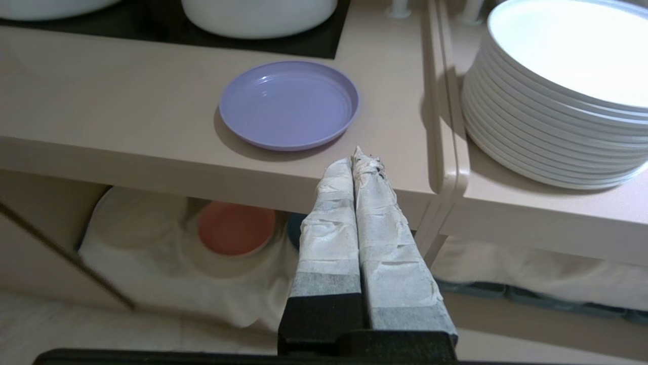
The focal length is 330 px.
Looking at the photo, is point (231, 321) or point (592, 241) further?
point (231, 321)

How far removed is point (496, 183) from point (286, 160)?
0.837 feet

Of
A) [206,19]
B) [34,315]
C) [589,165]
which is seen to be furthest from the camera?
[34,315]

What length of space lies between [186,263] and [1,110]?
1.468 feet

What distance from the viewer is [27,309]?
949 millimetres

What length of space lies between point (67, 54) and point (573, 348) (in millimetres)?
1165

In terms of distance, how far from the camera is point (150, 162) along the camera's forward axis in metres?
0.419

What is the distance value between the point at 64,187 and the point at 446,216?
85.3cm

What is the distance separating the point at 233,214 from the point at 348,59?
0.488 metres

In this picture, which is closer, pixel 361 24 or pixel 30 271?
pixel 361 24

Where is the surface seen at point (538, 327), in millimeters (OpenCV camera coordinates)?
(492, 329, 745)

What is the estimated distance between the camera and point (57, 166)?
461 millimetres

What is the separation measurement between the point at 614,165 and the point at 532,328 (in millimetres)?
558

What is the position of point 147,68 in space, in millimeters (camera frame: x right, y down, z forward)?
(-289, -187, 520)

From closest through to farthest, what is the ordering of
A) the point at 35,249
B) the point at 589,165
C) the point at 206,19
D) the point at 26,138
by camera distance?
the point at 589,165, the point at 26,138, the point at 206,19, the point at 35,249

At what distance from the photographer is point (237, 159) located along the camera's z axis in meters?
0.408

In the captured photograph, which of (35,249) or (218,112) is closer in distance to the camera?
(218,112)

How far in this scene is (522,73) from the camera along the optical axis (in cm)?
32.5

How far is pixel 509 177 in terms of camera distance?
1.289 feet

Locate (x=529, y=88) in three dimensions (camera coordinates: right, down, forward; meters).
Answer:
(0.205, -0.097, 0.325)

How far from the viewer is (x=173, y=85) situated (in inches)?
19.46

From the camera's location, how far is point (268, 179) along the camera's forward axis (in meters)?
0.403

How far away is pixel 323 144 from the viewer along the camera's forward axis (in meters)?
0.413
